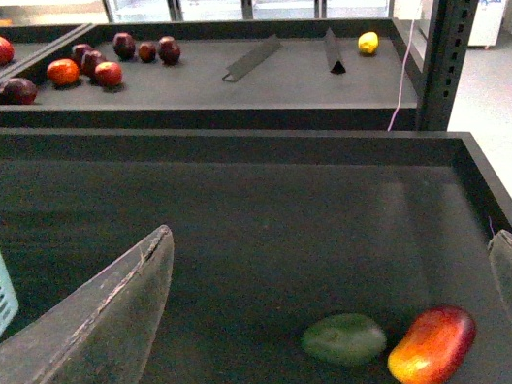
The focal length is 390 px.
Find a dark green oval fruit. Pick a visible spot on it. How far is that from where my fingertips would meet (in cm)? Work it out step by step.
Where the fingertips would meet: at (330, 242), depth ≈ 10.0 cm
Dark green oval fruit: at (345, 340), depth ≈ 44.0 cm
Forward = object depth - fingertip depth = 44.0 - 10.0 = 34.0 cm
Right of the fingertips ≈ 4.5 cm
Down from the fingertips ≈ 18.9 cm
Total distance = √(forward² + right² + down²) = √(34.0² + 4.5² + 18.9²) = 39.2 cm
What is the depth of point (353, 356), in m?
0.437
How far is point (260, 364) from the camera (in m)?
0.463
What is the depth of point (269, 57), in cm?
133.6
